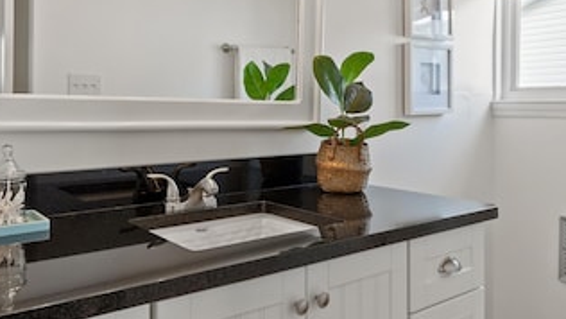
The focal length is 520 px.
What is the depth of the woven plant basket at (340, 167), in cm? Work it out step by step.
Endpoints: (316, 166), (371, 167)
Real size ≈ 16.8 cm
Size in pixels = √((371 - 316)² + (167 - 166)²) = 55 px
Distance = focal length × real size / size in pixels = 520 × 16.8 / 55 = 158.8 cm
